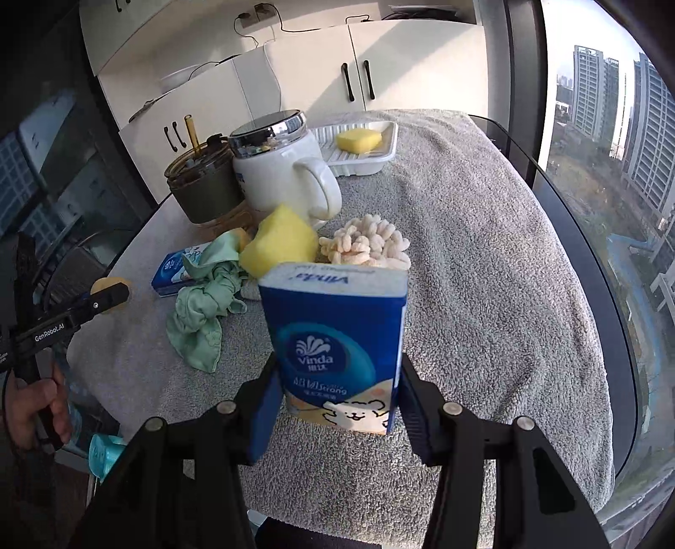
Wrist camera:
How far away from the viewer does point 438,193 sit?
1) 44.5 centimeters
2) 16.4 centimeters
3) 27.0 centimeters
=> 3)
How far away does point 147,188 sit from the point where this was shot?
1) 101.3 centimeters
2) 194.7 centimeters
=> 1)
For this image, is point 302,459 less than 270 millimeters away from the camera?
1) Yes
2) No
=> 1)
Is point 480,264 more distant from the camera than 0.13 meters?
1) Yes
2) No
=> 1)
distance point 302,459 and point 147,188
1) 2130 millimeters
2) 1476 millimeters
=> 2)
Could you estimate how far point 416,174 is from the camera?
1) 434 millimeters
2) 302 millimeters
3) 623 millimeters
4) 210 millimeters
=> 2)
